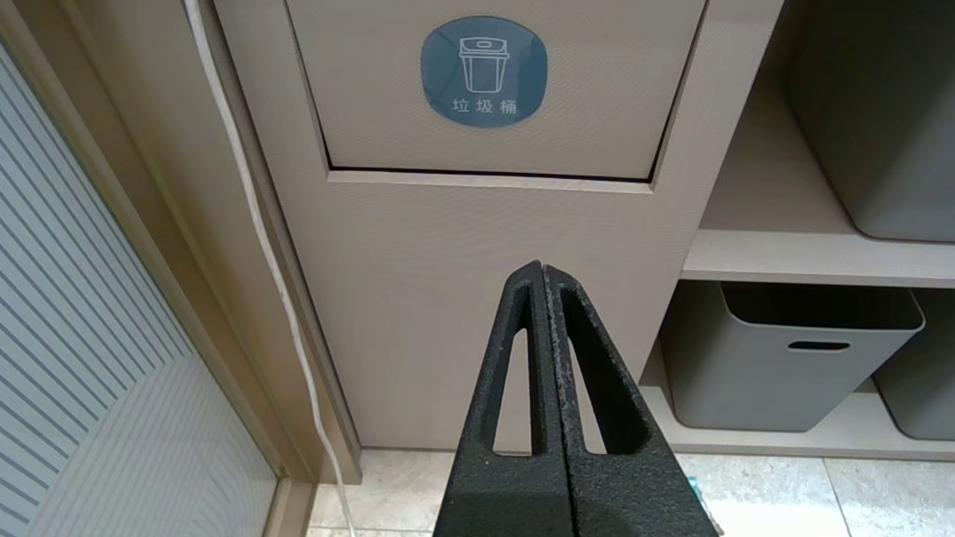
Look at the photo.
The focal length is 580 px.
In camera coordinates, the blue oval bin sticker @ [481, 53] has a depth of 43.9 centimeters.
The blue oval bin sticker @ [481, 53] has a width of 9.8 centimeters.
